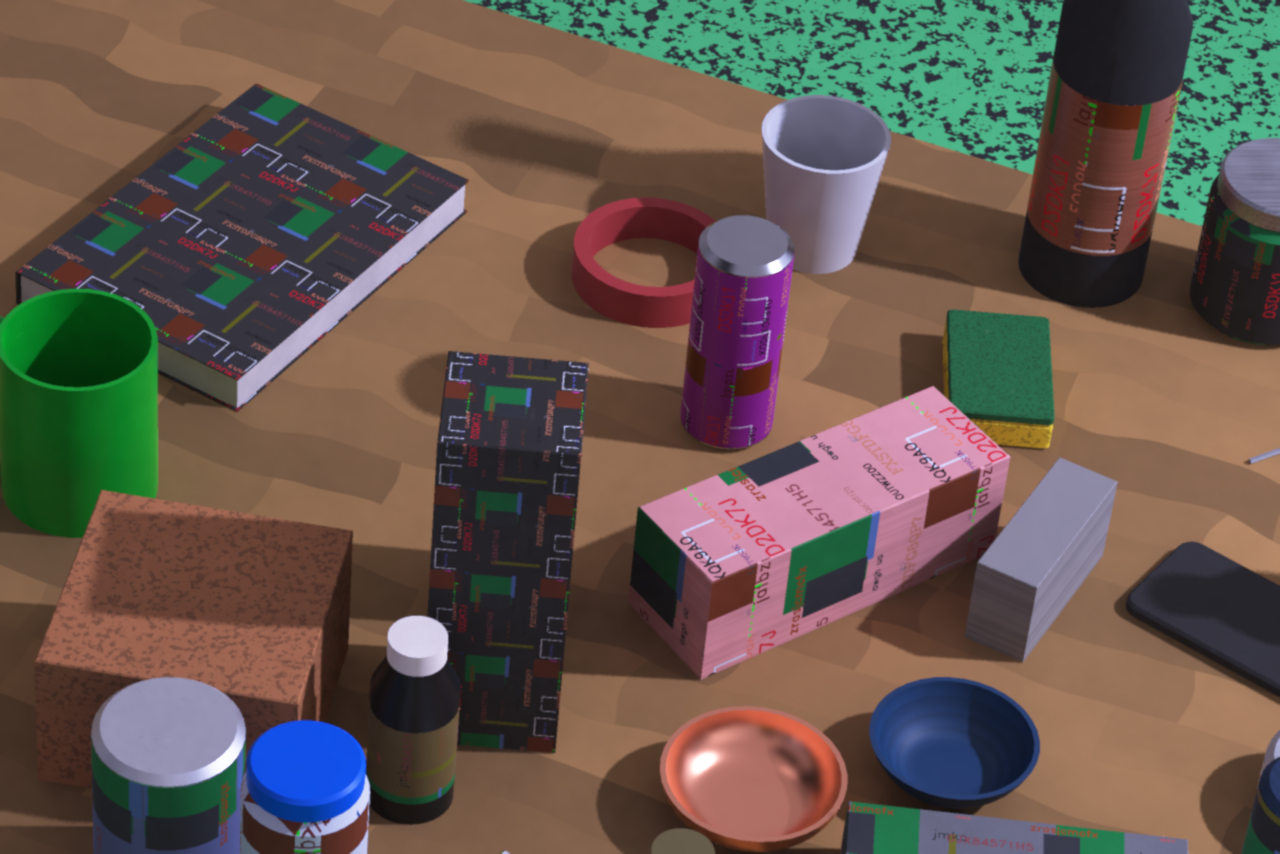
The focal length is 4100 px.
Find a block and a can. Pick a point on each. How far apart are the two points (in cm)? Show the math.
Block: pixel (1040, 559), depth ≈ 219.4 cm
Can: pixel (736, 332), depth ≈ 226.6 cm
Gap in the image plane ≈ 20.3 cm
Depth gap = 226.6 − 219.4 = 7.2 cm
Straight-line distance = √(gap in the image plane² + depth gap²) = √(20.3² + 7.2²) = 21.5 cm
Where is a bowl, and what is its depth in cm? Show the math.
Location: (753, 778)
Edges: (661, 779), (846, 779)
Size in pixels = 846 − 661 = 185 px
True size ≈ 9.5 cm
Depth = focal length × true size ÷ size in pixels = 4100 × 9.5 ÷ 185 = 210.5 cm
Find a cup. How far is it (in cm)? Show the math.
Location: (822, 176)
Edges: (826, 95), (826, 272)
Size in pixels = 272 − 95 = 177 px
True size ≈ 10.6 cm
Depth = focal length × true size ÷ size in pixels = 4100 × 10.6 ÷ 177 = 245.5 cm
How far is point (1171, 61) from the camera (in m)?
2.342
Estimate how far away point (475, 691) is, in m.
2.108
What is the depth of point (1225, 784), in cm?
215.6
